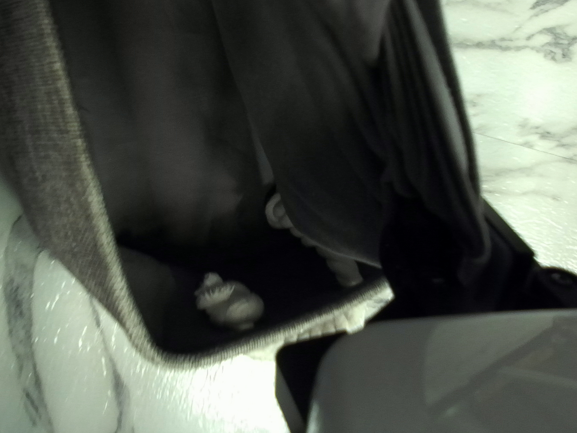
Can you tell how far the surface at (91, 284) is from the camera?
18.5 cm

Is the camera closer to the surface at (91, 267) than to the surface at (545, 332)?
no

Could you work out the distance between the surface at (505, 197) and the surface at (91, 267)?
42.4 cm

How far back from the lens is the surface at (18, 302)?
25.5 cm

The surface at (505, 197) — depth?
46.6 cm

